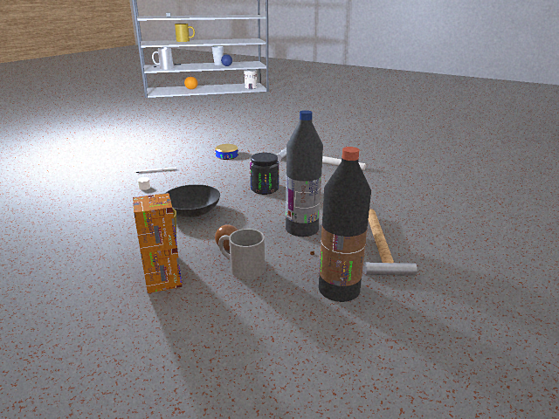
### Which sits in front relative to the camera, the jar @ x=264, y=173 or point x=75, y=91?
the jar @ x=264, y=173

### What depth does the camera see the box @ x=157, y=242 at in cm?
around 86.0 cm

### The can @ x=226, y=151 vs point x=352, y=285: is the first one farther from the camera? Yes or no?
yes

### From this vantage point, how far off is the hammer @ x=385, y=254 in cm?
around 99.6 cm

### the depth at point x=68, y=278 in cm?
around 95.2 cm

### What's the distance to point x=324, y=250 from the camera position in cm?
around 85.5 cm

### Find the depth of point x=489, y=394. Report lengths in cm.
around 68.7 cm

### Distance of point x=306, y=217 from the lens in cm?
around 108.6 cm

